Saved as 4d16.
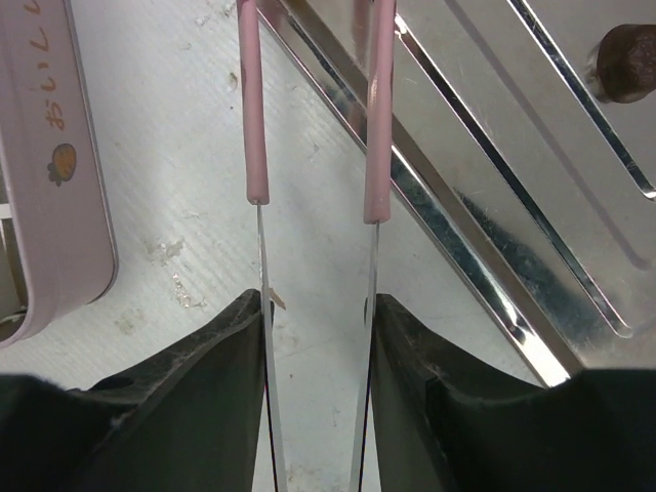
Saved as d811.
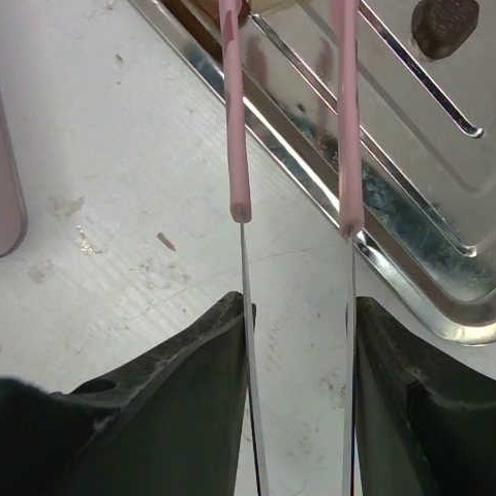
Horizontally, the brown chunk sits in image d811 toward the right.
